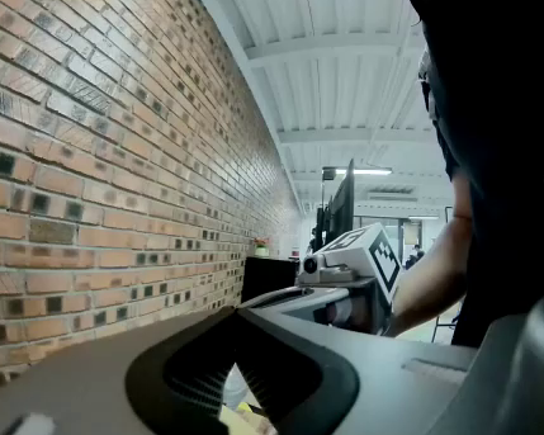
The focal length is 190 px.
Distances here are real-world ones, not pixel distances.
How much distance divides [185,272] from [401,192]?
5289 millimetres

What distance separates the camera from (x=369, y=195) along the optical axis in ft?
15.17

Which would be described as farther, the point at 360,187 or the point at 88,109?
the point at 360,187

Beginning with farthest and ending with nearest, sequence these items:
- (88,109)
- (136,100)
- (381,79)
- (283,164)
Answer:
(283,164), (381,79), (136,100), (88,109)

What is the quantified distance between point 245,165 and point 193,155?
2.389 ft

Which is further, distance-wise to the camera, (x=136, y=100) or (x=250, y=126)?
(x=250, y=126)

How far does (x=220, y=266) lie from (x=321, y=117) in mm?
2806

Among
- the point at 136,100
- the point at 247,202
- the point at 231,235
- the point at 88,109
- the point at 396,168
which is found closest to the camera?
the point at 88,109

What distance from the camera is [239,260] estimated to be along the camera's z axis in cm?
147.9

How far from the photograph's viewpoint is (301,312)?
14.1 centimetres

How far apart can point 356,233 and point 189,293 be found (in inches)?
33.96

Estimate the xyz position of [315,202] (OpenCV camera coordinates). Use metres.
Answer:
(0.983, -0.343, 4.388)

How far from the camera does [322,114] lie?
282.3 centimetres

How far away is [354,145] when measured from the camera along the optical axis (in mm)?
3479

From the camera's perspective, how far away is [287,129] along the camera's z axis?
10.513ft

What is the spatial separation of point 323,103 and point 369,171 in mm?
2092

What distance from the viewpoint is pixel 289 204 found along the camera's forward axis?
13.697 feet

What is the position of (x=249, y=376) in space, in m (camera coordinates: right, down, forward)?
(-0.009, 0.089, 0.089)

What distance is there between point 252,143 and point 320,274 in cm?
168.7

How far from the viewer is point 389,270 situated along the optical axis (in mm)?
193

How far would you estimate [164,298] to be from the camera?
0.66 meters

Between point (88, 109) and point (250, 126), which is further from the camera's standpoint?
point (250, 126)

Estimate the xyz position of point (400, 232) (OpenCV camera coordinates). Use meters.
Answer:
(3.267, 0.379, 4.595)
